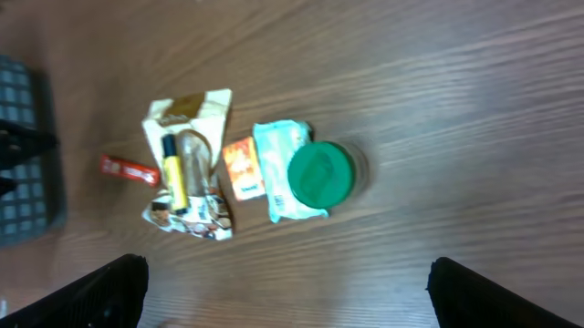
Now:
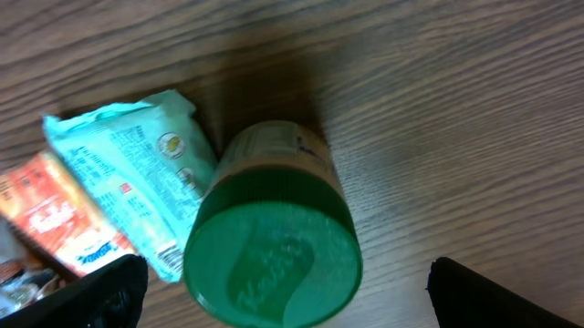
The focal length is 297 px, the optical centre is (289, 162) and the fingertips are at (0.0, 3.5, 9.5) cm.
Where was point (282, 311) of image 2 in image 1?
[317, 196]
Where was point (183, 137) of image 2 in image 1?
[303, 138]
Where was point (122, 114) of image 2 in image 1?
[283, 125]
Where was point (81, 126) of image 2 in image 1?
[267, 128]
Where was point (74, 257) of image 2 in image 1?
[240, 188]
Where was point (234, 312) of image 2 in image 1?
[301, 195]
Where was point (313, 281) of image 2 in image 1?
[332, 182]
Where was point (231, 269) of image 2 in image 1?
[303, 172]
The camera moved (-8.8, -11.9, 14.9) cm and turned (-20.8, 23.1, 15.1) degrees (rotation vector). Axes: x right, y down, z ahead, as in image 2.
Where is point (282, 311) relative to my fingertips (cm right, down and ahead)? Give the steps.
Match in image 1: (317, 196)
Lens distortion: small
Corrected for the turn = (317, 196) rotated by (20.8, -23.1, -15.1) degrees = (187, 93)
Shift in y = 93 - 311 = -218 px
Pixels from centre = 93 - 162 = -69 px
Depth = (focal length · move down - pixels from centre · move ahead) / shift = (297 · (-11.9) - (-69) · 14.9) / (-218) = (-3534.3 - (-1028.1)) / (-218) = -2506.2 / (-218) = 11.5 cm
Right of the camera = (x - centre x) · depth / focal length = (282 - 289) · 11.5 / 297 = -0.3 cm
Down from the camera = (y - centre y) · depth / focal length = (311 - 162) · 11.5 / 297 = 5.8 cm
Offset = (right, down, depth) - fingertips = (-0.3, 5.8, 11.5) - (0.0, 3.5, 9.5) = (-0.3, 2.3, 2.0) cm
Between the fingers? no
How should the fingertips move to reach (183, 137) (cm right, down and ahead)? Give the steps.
Match in image 1: (303, 138)
Lens distortion: small
Corrected for the turn = (303, 138) rotated by (20.8, -23.1, -15.1) degrees = (148, 29)
Shift in y = 29 - 137 = -108 px
Pixels from centre = 29 - 162 = -133 px
Depth = (focal length · move down - pixels from centre · move ahead) / shift = (297 · (-11.9) - (-133) · 14.9) / (-108) = (-3534.3 - (-1981.7)) / (-108) = -1552.6 / (-108) = 14.4 cm
Right of the camera = (x - centre x) · depth / focal length = (183 - 289) · 14.4 / 297 = -5.1 cm
Down from the camera = (y - centre y) · depth / focal length = (137 - 162) · 14.4 / 297 = -1.2 cm
Offset = (right, down, depth) - fingertips = (-5.1, -1.2, 14.4) - (0.0, 3.5, 9.5) = (-5.1, -4.7, 4.9) cm
Between the fingers? no
